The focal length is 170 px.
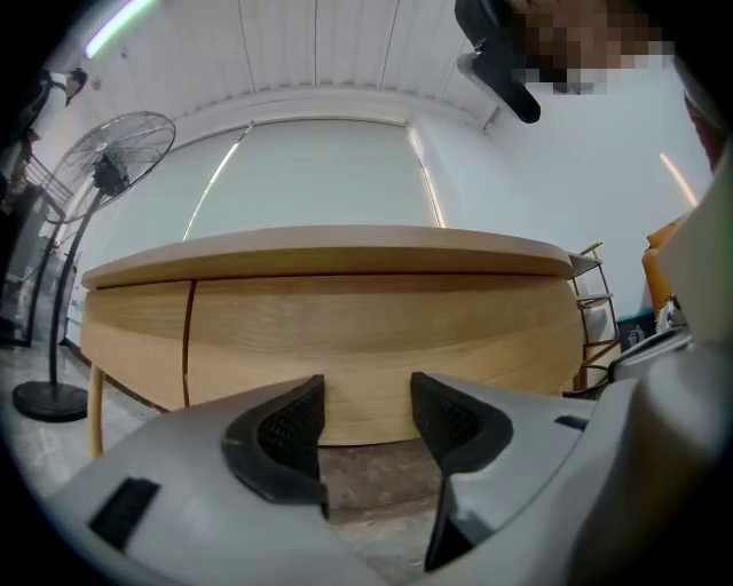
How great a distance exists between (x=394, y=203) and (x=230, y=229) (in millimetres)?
1081

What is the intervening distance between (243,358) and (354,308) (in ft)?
0.279

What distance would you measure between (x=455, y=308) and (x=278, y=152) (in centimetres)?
177.0

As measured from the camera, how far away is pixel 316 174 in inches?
42.77

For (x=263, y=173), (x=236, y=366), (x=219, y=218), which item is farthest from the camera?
(x=263, y=173)

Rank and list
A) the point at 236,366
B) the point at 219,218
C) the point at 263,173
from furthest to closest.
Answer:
the point at 263,173 → the point at 219,218 → the point at 236,366

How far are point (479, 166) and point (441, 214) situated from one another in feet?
1.643

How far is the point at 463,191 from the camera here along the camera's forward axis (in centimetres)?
93.9

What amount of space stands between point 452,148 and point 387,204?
80.5 centimetres

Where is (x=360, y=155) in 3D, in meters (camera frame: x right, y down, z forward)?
(-0.071, -1.128, 1.211)

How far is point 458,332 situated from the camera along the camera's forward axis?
0.373ft

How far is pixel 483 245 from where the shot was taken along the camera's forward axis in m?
0.098

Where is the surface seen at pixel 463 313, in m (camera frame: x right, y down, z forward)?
(0.066, 0.015, 0.111)

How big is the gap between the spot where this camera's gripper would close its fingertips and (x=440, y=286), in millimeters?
70

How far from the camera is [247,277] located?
0.355 ft

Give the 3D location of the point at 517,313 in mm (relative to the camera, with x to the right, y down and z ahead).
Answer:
(120, 18, 115)

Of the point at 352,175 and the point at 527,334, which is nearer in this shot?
the point at 527,334

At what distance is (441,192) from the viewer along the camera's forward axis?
1.058m

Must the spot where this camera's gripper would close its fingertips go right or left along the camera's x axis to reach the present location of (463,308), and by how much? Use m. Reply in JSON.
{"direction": "right", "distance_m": 0.058}

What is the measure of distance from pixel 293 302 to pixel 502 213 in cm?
122.3

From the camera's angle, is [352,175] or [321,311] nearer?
[321,311]

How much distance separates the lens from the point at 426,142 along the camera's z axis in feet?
3.861

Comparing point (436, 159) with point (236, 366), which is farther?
point (436, 159)

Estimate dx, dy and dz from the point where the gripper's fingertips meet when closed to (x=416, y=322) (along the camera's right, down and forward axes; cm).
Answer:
(2.4, -3.3, 0.3)

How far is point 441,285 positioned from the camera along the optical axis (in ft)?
0.376

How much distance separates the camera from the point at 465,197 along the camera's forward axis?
925 mm
